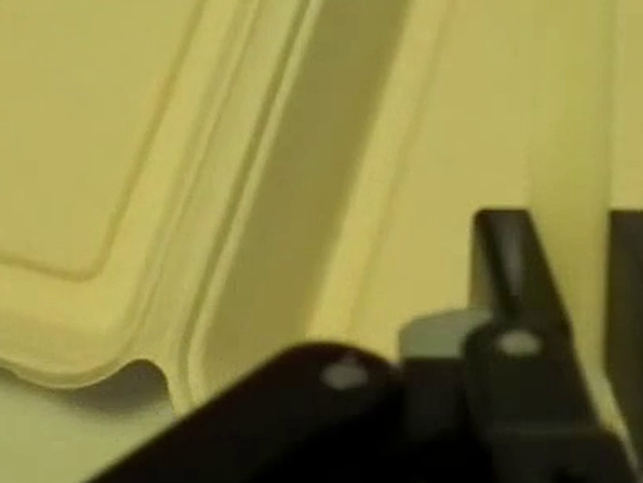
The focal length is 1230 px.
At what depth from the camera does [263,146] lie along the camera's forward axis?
34.1cm

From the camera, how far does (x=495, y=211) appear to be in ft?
0.540

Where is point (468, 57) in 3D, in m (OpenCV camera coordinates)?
(0.046, -0.057, 0.378)

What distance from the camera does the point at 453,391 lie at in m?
0.128

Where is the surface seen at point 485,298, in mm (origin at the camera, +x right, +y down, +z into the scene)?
(20, 7, 151)

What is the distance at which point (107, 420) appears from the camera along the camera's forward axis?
0.365 m

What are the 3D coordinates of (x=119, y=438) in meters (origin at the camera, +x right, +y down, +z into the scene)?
(-0.059, 0.057, 0.363)

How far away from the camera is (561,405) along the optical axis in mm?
116

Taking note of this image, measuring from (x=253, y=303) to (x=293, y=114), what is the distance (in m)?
0.055

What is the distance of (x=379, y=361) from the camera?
124 mm

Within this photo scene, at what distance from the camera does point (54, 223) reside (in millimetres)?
380

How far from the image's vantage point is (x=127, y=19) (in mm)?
399

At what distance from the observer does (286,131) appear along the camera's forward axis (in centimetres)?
34.6

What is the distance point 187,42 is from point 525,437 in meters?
0.304
